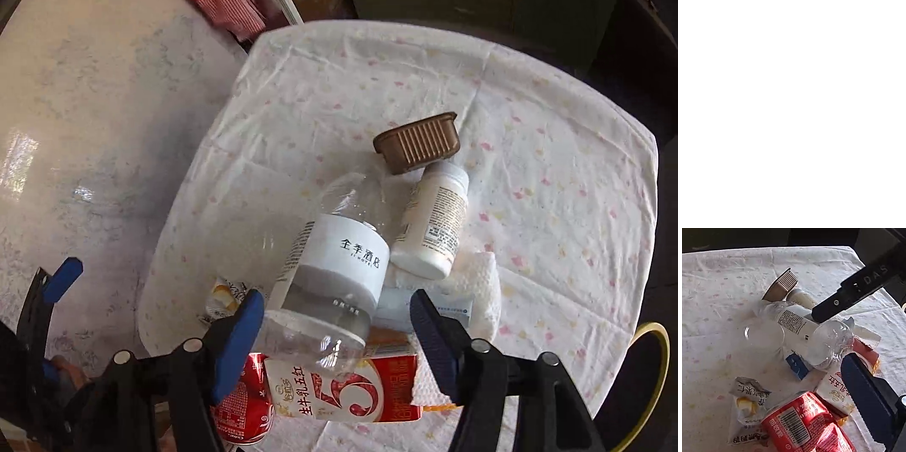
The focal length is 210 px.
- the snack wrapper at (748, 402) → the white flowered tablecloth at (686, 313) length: 19.9 cm.
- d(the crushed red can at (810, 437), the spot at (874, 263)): 16.4 cm.
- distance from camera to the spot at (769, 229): 163.9 cm.
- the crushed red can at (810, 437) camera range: 19.1 cm.
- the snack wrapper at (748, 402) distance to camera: 23.6 cm.
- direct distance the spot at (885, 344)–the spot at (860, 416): 16.6 cm.
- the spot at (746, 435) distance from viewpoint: 21.7 cm.
